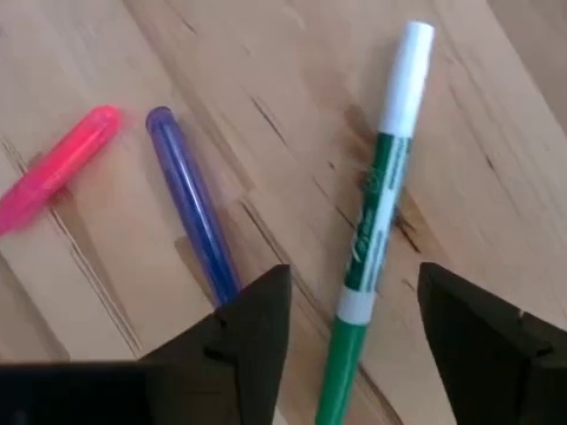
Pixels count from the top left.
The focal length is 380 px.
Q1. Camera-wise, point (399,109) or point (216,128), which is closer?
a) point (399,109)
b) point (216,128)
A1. a) point (399,109)

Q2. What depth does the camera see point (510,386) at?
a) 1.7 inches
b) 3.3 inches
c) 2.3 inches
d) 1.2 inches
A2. c) 2.3 inches

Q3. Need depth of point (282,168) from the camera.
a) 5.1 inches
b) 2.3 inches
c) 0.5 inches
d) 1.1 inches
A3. a) 5.1 inches

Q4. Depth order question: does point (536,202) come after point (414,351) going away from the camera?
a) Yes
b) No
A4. b) No

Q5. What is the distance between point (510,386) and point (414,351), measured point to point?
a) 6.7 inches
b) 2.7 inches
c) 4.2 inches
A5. b) 2.7 inches

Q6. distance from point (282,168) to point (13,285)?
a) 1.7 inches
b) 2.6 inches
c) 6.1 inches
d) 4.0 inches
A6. c) 6.1 inches

